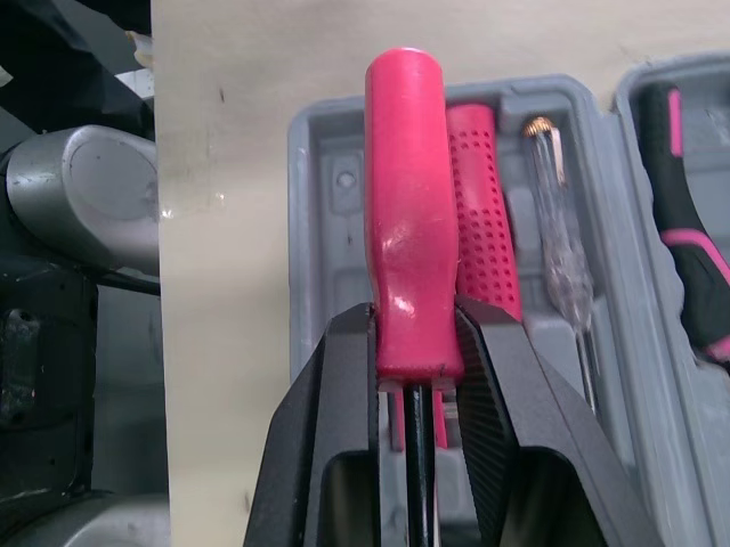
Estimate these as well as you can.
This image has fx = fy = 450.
Compute the depth of the surface at <590, 250> in camera coordinates.
a) 7.6 cm
b) 16.4 cm
c) 24.1 cm
d) 11.2 cm
b
Tell me: the surface at <71, 437> or the pink-handled screwdriver near <411, 261>, which is nearer the camera?
a) the pink-handled screwdriver near <411, 261>
b) the surface at <71, 437>
a
How far is the surface at <680, 529> from me, looking through this camera?
a) 13.7 cm
b) 25.0 cm
a
How far would I have to move to get from the surface at <188, 76> to the pink-handled screwdriver near <411, 261> in a straight line?
a) 18.5 cm
b) 37.5 cm
a
